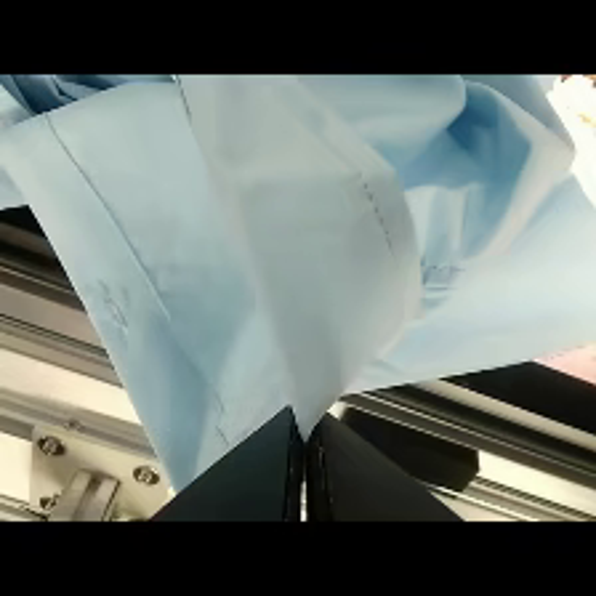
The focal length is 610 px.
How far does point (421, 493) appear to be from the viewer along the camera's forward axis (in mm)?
117

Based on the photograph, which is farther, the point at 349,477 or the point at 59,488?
the point at 59,488

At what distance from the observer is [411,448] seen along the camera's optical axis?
1.441ft

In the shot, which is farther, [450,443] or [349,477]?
[450,443]

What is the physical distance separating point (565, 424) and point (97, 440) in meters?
0.330

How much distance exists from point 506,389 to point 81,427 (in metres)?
0.303

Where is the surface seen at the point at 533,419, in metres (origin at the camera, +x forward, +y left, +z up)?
(0.415, -0.185, -0.060)

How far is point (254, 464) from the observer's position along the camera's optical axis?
129 millimetres

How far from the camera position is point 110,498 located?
44.6 centimetres

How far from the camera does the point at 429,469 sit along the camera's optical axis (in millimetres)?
450

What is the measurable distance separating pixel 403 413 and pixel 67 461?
0.250 meters

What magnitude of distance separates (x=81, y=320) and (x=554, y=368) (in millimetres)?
311

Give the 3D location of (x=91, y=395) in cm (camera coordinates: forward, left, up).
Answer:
(44.7, 12.4, -4.7)

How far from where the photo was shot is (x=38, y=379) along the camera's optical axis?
1.457 ft

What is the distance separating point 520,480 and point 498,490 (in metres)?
0.018

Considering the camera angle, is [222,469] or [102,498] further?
[102,498]

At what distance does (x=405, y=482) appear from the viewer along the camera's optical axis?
0.398 feet

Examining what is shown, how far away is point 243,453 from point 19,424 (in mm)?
372

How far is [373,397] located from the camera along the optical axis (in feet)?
1.374

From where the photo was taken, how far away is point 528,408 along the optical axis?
1.349ft

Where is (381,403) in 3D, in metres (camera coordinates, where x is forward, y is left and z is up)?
(0.421, -0.083, -0.050)
